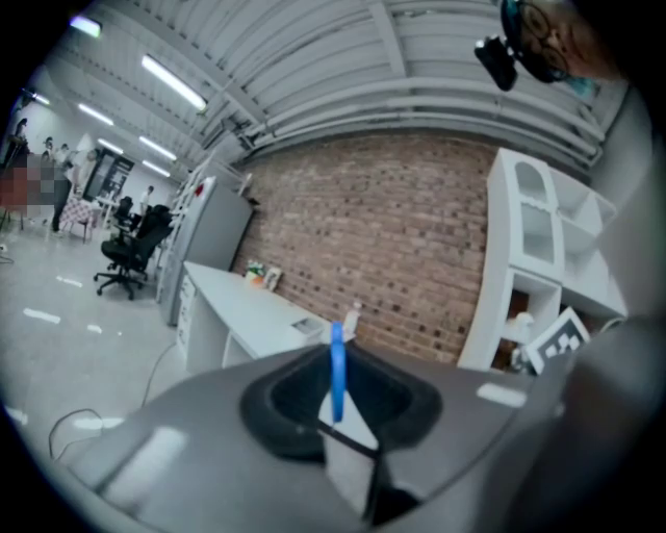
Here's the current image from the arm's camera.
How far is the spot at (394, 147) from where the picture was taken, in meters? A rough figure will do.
approximately 1.08 m
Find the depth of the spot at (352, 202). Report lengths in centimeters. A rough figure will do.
approximately 112 cm
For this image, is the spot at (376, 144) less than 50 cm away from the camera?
no
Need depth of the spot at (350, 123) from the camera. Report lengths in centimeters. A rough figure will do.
approximately 136 cm
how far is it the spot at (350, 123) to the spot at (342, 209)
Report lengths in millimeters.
approximately 1177 mm
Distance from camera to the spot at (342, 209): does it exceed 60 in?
no
